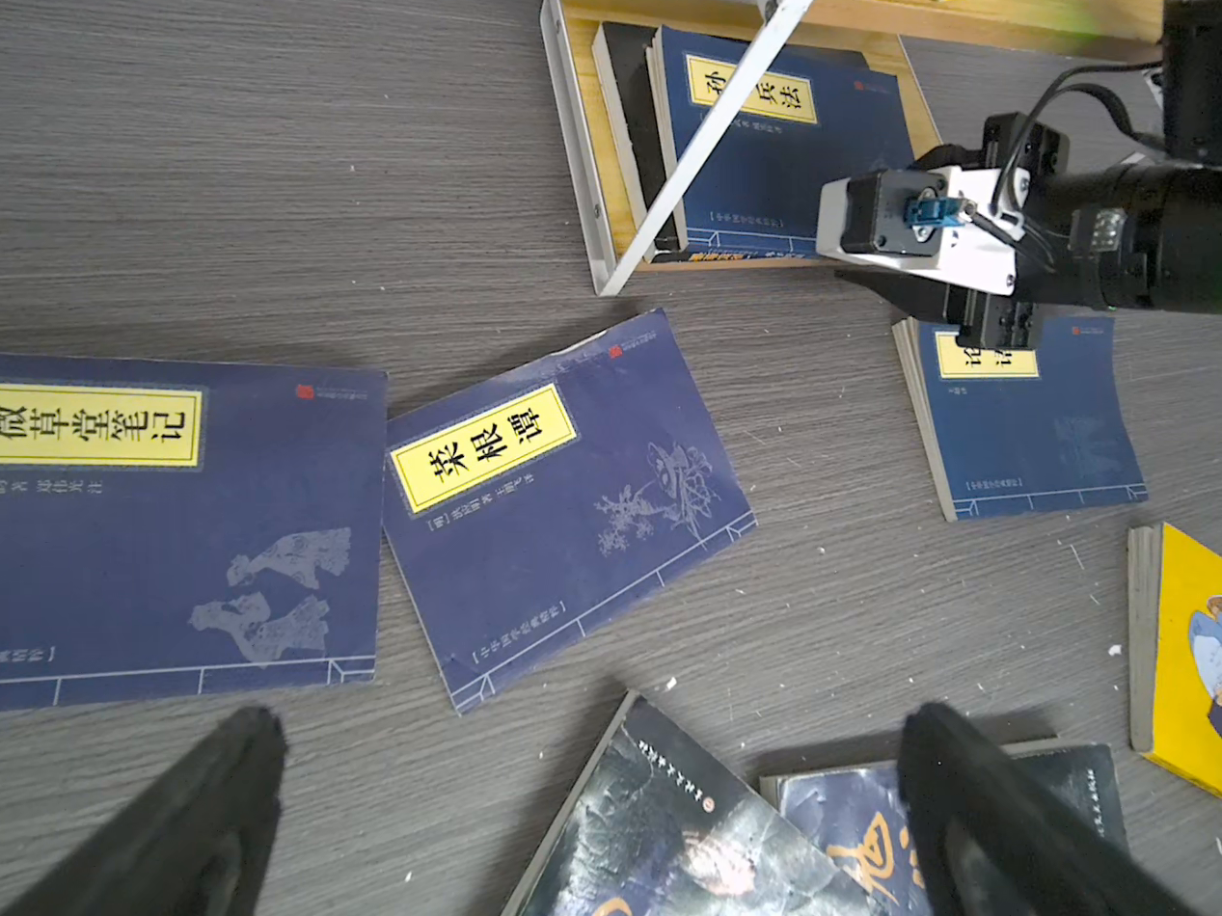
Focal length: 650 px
The navy yellow-labelled book @ (560, 488) — real length in centimetres? No need to be exact.
18 centimeters.
Depth of the navy yellow-labelled book @ (560, 488) from the viewer in centimetres? No need to be exact.
34 centimeters.
Say the depth of the yellow title label @ (490, 444). Use centimetres. No need to be exact.
33 centimeters.
